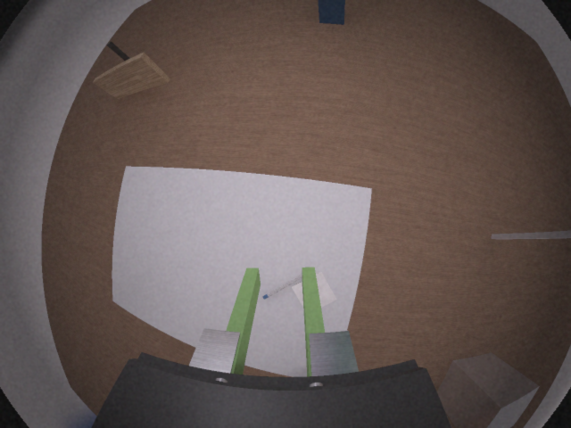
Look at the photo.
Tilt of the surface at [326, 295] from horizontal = 0°
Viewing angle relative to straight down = 10°
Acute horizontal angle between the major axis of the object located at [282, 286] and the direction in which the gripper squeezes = 32°
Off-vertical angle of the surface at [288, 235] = 90°
